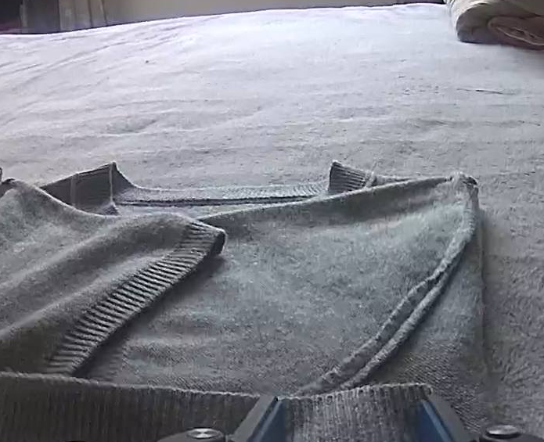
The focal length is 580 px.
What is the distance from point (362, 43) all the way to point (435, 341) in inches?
31.35

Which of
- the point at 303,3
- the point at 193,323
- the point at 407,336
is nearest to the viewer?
the point at 407,336

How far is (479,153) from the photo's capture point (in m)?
0.41

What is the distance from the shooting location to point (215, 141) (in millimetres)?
480

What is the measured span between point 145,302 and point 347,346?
0.286 ft

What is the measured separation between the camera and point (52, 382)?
6.44 inches

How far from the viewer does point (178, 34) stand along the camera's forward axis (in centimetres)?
126.3

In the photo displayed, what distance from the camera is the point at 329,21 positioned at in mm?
1256

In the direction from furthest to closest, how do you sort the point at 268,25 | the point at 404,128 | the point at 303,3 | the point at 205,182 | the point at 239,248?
1. the point at 303,3
2. the point at 268,25
3. the point at 404,128
4. the point at 205,182
5. the point at 239,248

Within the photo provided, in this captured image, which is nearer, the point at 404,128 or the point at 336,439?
the point at 336,439

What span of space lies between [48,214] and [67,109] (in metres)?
0.37

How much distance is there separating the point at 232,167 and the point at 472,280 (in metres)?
0.23

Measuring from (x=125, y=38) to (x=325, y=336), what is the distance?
4.093 feet

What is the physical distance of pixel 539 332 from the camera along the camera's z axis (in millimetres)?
212

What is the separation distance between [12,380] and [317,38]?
919 mm

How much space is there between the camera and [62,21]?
8.162 ft

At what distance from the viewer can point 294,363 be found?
0.20 m

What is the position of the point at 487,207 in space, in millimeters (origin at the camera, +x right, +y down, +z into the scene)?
(125, -9, 324)

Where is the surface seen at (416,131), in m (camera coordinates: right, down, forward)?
(0.115, -0.074, 0.460)

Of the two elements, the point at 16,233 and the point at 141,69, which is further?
the point at 141,69

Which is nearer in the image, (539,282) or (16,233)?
(539,282)

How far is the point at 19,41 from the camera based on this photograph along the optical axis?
1617 millimetres

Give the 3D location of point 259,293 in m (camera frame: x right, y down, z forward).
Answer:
(-0.005, 0.030, 0.241)
